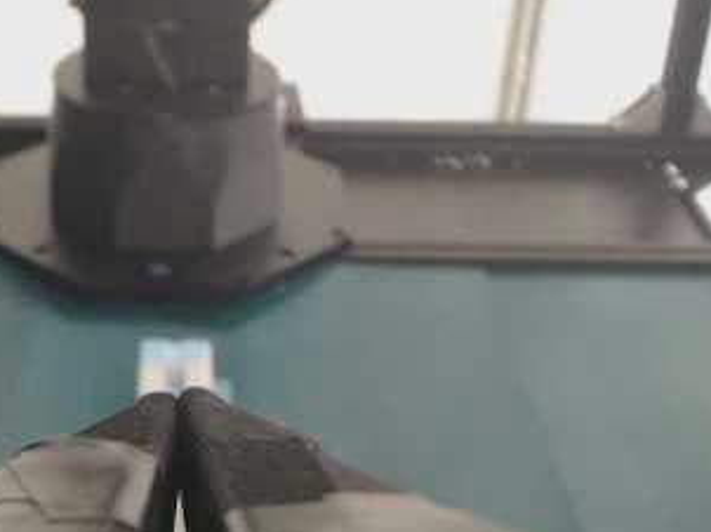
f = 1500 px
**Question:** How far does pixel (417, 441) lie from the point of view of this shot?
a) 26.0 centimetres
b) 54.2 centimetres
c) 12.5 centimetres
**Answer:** b) 54.2 centimetres

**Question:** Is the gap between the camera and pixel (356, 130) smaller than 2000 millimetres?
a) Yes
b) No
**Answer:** a) Yes

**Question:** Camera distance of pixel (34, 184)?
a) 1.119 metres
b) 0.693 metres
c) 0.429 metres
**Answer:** b) 0.693 metres

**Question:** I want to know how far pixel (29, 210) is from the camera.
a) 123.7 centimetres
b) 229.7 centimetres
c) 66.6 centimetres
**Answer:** c) 66.6 centimetres

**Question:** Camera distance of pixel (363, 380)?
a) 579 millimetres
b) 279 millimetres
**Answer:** a) 579 millimetres

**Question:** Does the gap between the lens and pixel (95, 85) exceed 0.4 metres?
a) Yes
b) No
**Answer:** a) Yes

